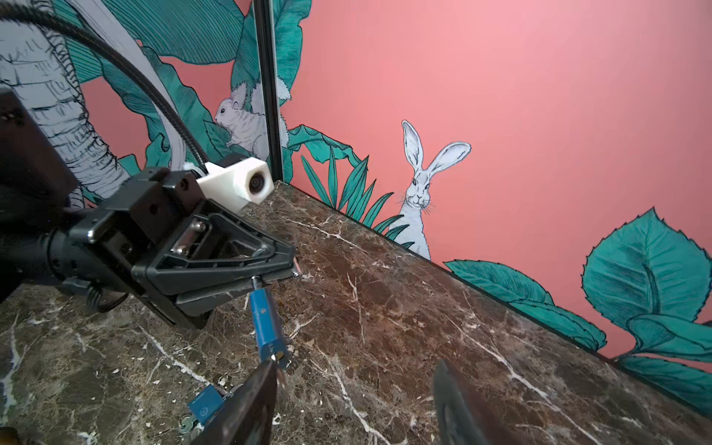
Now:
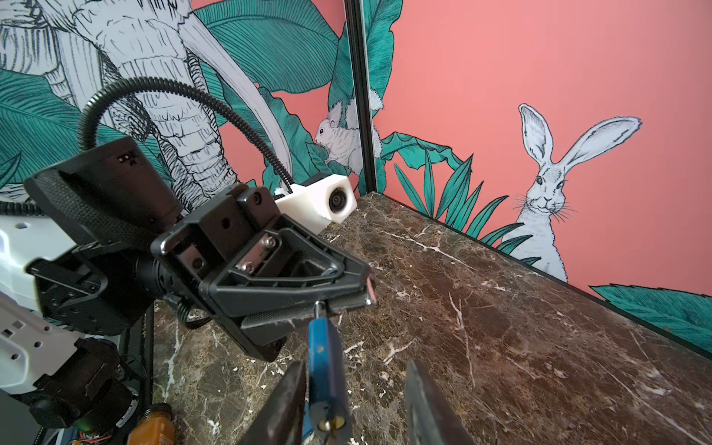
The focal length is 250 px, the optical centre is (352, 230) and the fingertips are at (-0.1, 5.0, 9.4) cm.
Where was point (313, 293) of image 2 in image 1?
[250, 270]
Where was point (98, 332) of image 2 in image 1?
out of view
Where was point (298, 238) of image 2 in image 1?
[228, 223]
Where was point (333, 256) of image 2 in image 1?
[263, 239]
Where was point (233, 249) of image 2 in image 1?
[161, 234]
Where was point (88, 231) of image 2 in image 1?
out of view
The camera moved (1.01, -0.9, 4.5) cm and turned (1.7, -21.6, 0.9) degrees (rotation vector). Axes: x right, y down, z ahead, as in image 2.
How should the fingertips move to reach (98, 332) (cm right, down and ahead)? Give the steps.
In image 1: out of view, so can't triangulate
Estimated depth ≈ 20.2 cm
Right of the camera ≈ -20.7 cm
Down from the camera ≈ 7.7 cm
Offset = (right, down, depth) - fingertips = (-20.7, 7.7, 20.2) - (-0.1, 5.0, 9.4) = (-20.6, 2.7, 10.8) cm
If I closed now, would that point be between the fingertips? no
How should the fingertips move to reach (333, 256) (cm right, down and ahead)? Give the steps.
In image 1: (263, 239)
Lens distortion: small, but non-square pixels can throw off triangulation
Estimated depth ≈ 14.8 cm
Right of the camera ≈ -1.2 cm
Down from the camera ≈ 1.4 cm
Offset = (right, down, depth) - fingertips = (-1.2, 1.4, 14.8) - (-0.1, 5.0, 9.4) = (-1.1, -3.6, 5.4) cm
If I closed now, would that point be between the fingertips? no
